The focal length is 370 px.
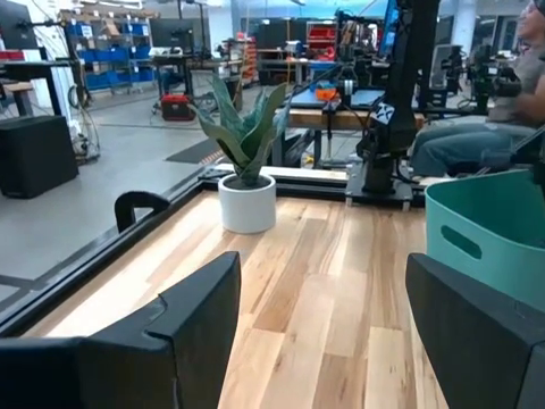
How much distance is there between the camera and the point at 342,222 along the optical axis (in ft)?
2.122

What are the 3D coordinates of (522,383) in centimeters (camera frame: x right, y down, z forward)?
(4.2, 3.0, 5.7)

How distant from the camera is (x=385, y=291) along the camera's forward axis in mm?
459

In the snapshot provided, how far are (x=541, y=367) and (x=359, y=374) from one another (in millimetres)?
326

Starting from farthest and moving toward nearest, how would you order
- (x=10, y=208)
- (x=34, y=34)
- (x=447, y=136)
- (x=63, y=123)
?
(x=34, y=34)
(x=63, y=123)
(x=10, y=208)
(x=447, y=136)

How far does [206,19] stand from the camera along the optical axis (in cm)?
485.7

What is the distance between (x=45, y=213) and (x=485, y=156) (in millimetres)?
2961

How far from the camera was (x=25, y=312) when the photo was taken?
43.5cm

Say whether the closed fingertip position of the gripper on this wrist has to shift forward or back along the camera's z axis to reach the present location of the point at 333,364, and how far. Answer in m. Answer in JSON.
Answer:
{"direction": "forward", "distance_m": 0.251}

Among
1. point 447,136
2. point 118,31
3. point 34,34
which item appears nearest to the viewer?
point 447,136

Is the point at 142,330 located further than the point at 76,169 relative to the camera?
No

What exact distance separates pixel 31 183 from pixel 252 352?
10.745 feet

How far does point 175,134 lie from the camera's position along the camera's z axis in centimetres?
485.6

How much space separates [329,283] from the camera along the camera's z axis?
0.480 meters

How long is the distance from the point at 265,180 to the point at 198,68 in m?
4.980

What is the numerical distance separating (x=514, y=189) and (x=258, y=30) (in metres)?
4.803

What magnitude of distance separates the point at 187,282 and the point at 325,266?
449 millimetres

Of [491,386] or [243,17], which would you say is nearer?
[491,386]

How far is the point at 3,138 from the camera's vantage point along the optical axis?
287.4 centimetres

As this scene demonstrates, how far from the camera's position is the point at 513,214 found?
51.4 cm

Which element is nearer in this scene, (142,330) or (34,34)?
(142,330)

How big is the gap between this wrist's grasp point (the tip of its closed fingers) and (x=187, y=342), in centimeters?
5.3

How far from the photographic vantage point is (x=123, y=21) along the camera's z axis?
17.054 ft

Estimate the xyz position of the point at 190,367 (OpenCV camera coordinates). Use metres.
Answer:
(-0.015, 0.030, 0.069)

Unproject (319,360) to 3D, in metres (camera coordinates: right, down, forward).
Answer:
(0.048, 0.156, 0.363)

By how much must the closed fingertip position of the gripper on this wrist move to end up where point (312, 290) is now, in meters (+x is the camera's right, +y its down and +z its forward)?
(0.034, 0.090, 0.361)

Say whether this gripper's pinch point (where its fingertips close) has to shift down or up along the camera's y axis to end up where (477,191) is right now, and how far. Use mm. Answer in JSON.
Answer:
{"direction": "up", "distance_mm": 38}
